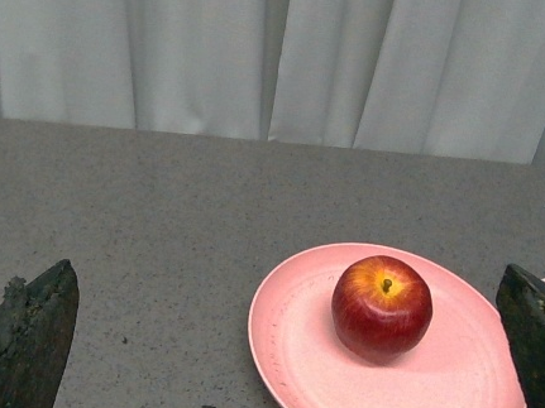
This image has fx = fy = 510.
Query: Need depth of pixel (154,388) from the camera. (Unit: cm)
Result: About 39.6 cm.
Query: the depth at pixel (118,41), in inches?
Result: About 26.4 in.
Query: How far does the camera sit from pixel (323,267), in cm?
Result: About 50.6 cm.
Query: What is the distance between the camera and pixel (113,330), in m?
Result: About 0.438 m.
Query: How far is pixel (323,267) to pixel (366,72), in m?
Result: About 0.320 m.
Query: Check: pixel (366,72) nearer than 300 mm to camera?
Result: No.
